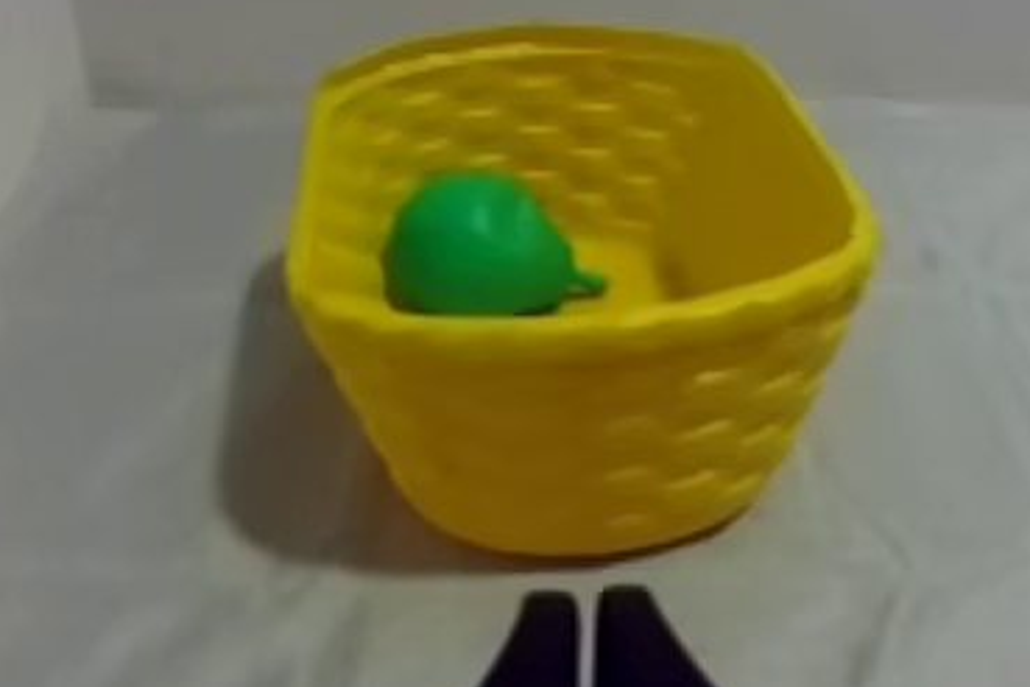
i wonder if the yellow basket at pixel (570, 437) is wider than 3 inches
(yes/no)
Yes

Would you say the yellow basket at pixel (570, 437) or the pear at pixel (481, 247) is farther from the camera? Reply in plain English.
Given the yellow basket at pixel (570, 437) and the pear at pixel (481, 247), the farther one from the lens is the pear.

